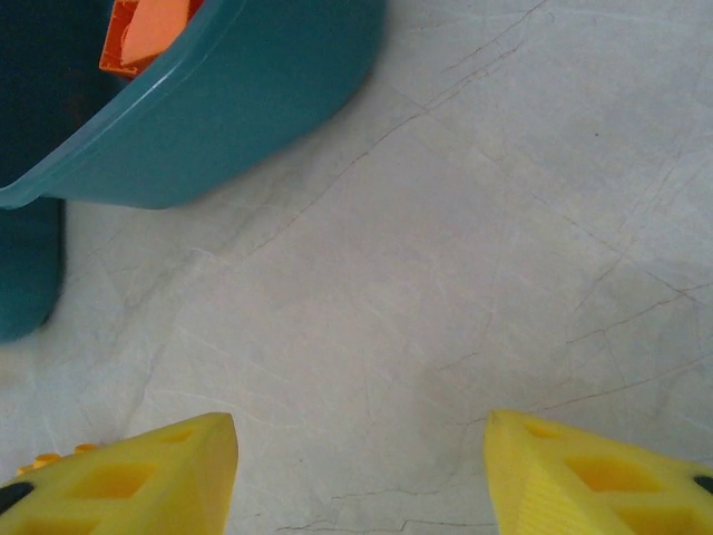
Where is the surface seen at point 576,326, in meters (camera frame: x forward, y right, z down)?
(0.106, 0.055, 0.014)

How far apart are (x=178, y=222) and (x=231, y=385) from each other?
75mm

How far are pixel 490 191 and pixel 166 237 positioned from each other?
0.467 feet

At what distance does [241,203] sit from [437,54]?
89 millimetres

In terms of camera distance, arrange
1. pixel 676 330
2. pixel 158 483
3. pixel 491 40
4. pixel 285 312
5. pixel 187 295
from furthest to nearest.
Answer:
pixel 187 295, pixel 285 312, pixel 491 40, pixel 676 330, pixel 158 483

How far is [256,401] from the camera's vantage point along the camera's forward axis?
6.24 inches

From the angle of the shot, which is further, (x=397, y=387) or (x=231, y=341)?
(x=231, y=341)

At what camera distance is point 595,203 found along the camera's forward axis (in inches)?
4.18

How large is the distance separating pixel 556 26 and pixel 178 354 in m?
0.176

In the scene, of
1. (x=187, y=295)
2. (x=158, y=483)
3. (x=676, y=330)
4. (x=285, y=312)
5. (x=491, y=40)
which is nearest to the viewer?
(x=158, y=483)

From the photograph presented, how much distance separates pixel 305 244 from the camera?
152 mm

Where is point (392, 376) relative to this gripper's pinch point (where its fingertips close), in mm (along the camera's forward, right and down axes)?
(38, 11, -3)

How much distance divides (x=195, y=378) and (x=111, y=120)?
109 millimetres

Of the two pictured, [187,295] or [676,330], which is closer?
[676,330]

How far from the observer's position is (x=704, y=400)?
0.302 feet

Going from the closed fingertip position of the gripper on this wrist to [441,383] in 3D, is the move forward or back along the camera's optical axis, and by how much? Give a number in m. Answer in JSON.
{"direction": "forward", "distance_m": 0.030}

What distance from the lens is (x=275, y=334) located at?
15.6 cm

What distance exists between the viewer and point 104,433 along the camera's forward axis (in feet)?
0.684

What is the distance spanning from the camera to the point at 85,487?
0.216 feet

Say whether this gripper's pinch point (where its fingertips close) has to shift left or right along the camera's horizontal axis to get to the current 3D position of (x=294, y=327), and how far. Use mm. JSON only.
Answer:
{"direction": "left", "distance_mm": 21}

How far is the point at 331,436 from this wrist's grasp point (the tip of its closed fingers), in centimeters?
5.2

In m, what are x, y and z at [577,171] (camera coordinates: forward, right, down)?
(0.109, 0.057, -0.025)

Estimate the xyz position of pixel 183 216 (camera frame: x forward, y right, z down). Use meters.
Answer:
(0.190, -0.073, -0.023)

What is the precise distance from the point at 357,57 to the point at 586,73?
2.47 inches

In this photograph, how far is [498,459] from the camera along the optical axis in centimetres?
8.5

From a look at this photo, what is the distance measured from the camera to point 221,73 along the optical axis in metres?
0.102

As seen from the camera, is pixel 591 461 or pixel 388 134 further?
pixel 388 134
